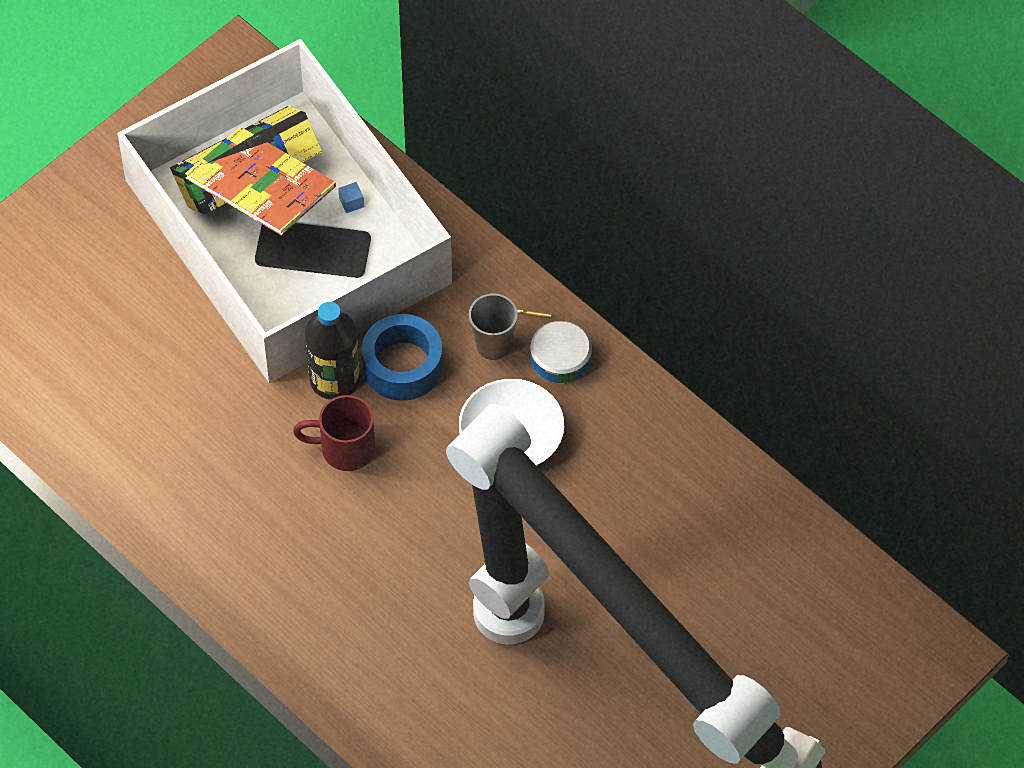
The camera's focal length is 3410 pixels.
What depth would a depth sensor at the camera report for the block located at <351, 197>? 4.83 metres
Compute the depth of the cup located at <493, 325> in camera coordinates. 4.74 metres
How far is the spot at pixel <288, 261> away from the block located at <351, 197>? 0.13 metres
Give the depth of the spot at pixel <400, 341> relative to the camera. 4.75 metres
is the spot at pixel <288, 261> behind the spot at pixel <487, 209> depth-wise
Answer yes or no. no
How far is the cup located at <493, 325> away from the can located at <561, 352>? 0.11 metres
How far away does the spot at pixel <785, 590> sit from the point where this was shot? 4.56 metres
